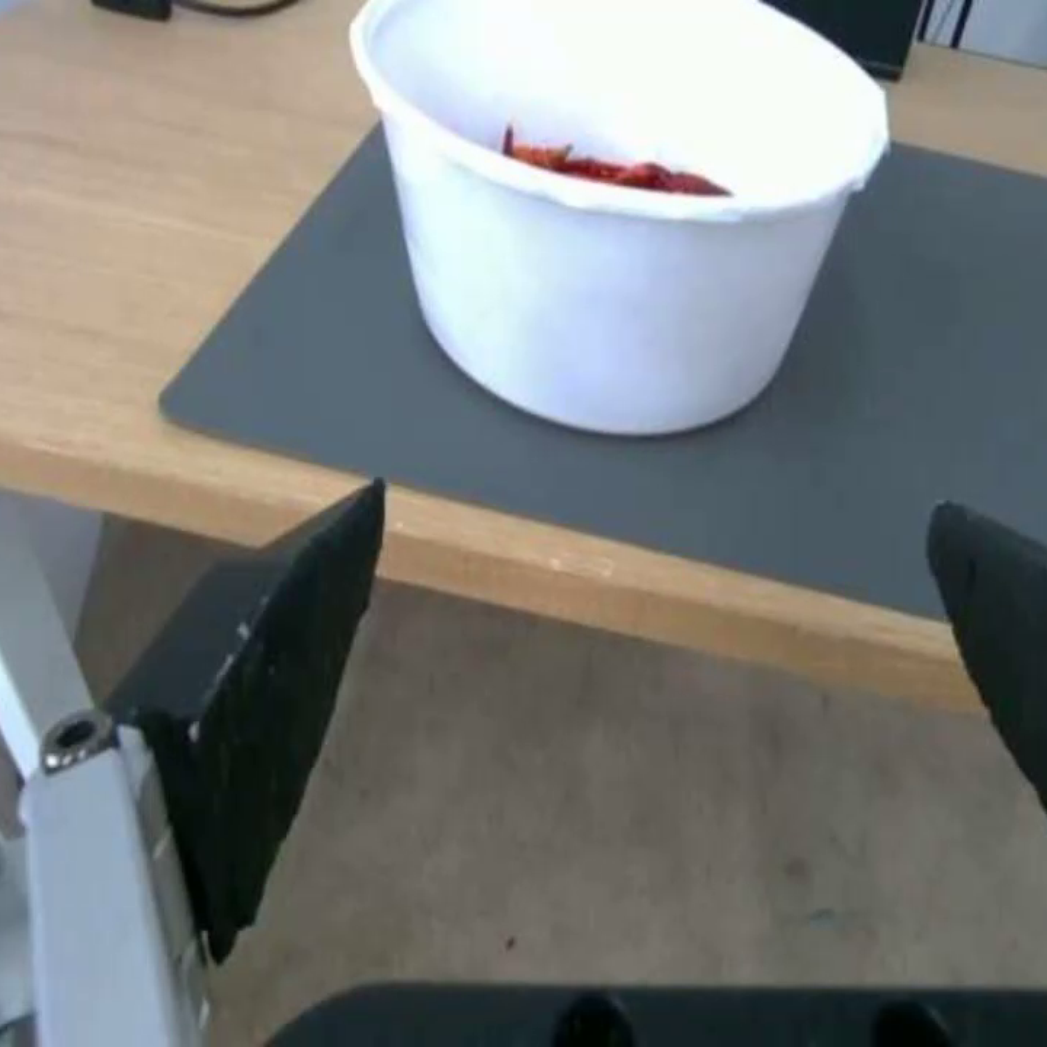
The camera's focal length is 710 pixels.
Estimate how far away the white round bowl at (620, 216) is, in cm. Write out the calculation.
Real size ~ 18.2 cm
Edges: (402, 216), (839, 216)
Apparent size = 839 - 402 = 437 px
Depth = focal length * real size / apparent size = 710 * 18.2 / 437 = 29.6 cm
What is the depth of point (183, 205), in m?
0.379
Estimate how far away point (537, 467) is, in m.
0.303
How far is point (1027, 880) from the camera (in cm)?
109.8
